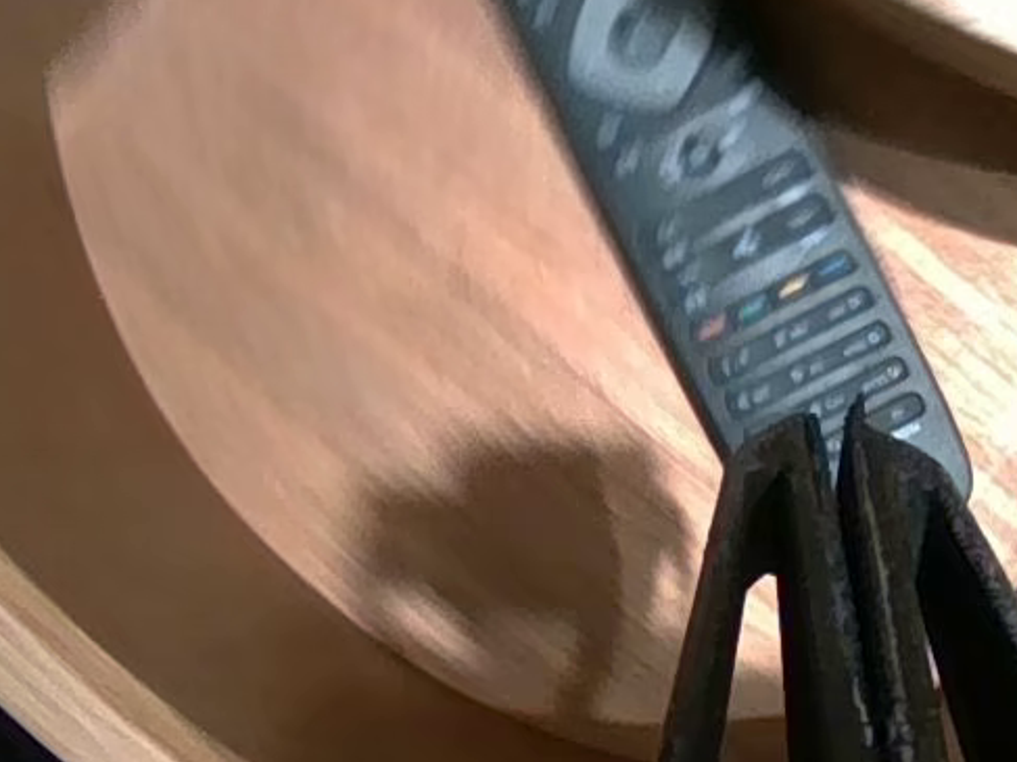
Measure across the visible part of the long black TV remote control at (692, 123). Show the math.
Physical size: about 4.7 cm
Endpoints: (583, 176), (769, 86)
Size in pixels = sqrt((769 - 583)^2 + (176 - 86)^2) = 207 px
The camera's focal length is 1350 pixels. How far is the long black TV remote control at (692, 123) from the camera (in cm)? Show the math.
Distance = focal length * physical size / size in pixels = 1350 * 4.7 / 207 = 30.7 cm
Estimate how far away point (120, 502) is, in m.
0.287
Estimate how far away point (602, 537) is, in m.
0.329
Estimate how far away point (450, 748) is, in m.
0.298
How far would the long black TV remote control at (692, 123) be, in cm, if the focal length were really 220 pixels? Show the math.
Distance = focal length * physical size / size in pixels = 220 * 4.7 / 207 = 5.0 cm
